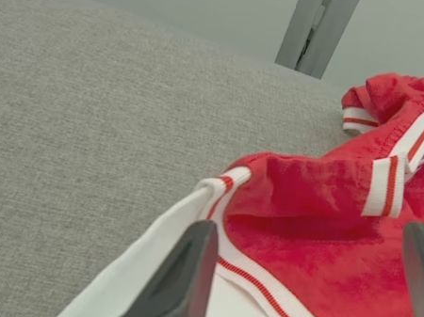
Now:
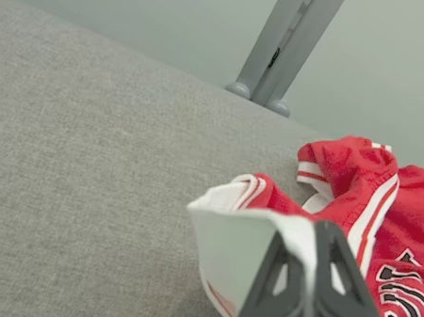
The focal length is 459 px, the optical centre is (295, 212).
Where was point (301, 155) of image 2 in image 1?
[346, 102]
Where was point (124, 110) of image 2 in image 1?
[163, 68]
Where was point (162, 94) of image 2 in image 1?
[199, 56]
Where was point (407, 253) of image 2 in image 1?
out of view
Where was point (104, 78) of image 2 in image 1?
[141, 43]
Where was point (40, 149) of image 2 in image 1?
[84, 98]
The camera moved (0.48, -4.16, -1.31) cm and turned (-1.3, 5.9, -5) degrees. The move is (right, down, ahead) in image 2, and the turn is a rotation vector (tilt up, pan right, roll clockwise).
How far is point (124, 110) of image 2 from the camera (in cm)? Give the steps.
Match in image 1: (163, 68)
Lens distortion: small
With the camera's turn undone = (163, 68) rotated by (1.3, -5.9, 5) degrees = (123, 38)
Shift in y = 38 - 110 = -72 px
Pixels from centre = 38 - 212 = -174 px
Depth = (focal length * move down - pixels from centre * move ahead) / shift = (459 * (-4.16) - (-174) * (-1.31)) / (-72) = (-1909.44 - 227.94) / (-72) = -2137.38 / (-72) = 29.7 cm
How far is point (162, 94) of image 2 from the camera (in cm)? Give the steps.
Match in image 1: (199, 56)
Lens distortion: small
With the camera's turn undone = (199, 56) rotated by (1.3, -5.9, 5) degrees = (163, 30)
Shift in y = 30 - 94 = -64 px
Pixels from centre = 30 - 212 = -182 px
Depth = (focal length * move down - pixels from centre * move ahead) / shift = (459 * (-4.16) - (-182) * (-1.31)) / (-64) = (-1909.44 - 238.42) / (-64) = -2147.86 / (-64) = 33.6 cm
